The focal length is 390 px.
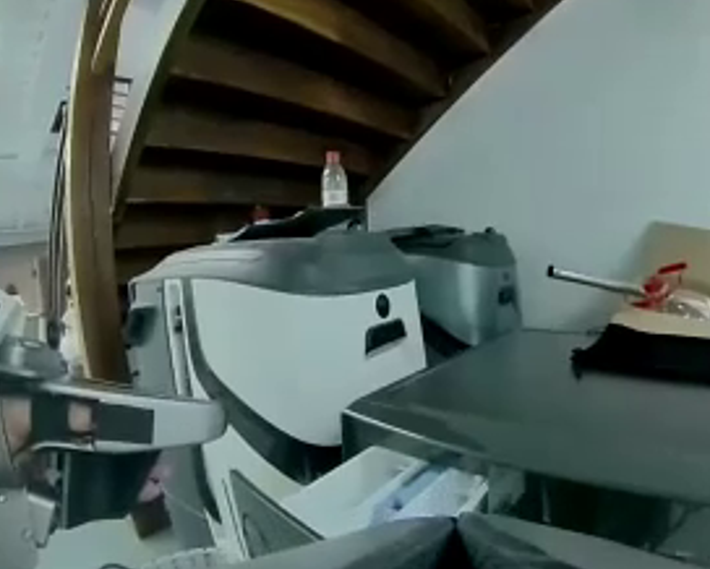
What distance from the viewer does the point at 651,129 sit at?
1286 mm

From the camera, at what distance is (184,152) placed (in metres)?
1.460

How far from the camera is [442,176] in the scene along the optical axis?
1.840m

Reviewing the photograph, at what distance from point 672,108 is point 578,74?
0.439 metres

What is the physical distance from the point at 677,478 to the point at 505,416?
0.611 ft

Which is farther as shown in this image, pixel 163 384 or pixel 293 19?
pixel 293 19

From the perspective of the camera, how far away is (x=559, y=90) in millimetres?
1439

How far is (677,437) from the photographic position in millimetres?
255

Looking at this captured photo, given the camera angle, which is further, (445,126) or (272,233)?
(445,126)

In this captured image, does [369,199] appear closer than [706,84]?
No

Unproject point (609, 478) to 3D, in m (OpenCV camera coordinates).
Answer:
(0.179, 0.143, 0.225)

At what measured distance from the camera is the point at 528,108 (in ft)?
5.021

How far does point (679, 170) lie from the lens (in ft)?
4.224

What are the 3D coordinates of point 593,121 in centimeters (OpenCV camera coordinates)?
(94.7, -71.0, 138.1)

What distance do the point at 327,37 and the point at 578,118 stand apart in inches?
40.61

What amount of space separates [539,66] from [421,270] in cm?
106.2

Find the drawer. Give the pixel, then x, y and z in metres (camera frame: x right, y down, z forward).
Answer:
(392, 497), at (0.029, 0.204, 0.349)

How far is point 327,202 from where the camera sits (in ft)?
3.301
